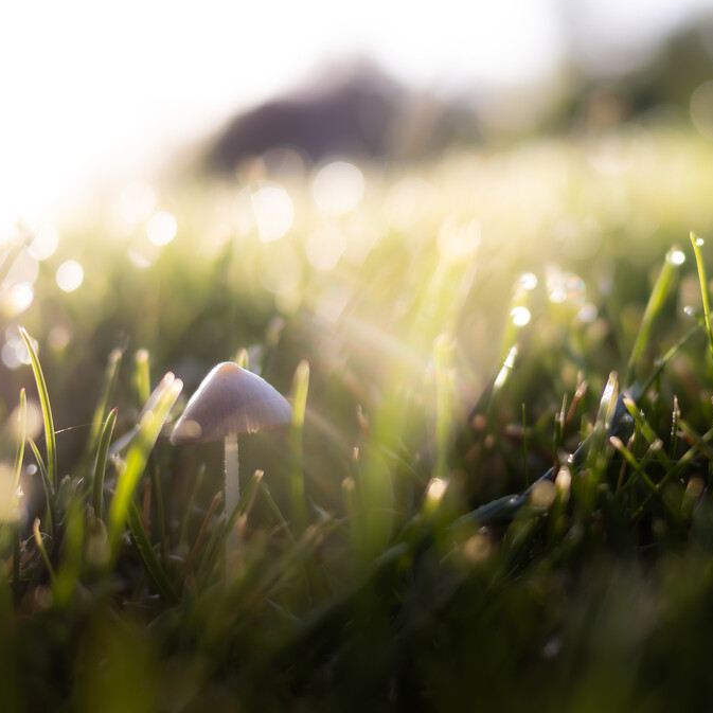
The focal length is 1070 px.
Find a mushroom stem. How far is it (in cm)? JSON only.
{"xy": [232, 477], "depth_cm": 16.3}
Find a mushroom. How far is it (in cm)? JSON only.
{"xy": [231, 415], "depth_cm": 16.4}
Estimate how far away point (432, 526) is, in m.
0.150
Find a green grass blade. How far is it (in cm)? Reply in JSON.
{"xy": [708, 325], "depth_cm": 17.6}
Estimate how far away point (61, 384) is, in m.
0.230
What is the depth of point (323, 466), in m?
0.195
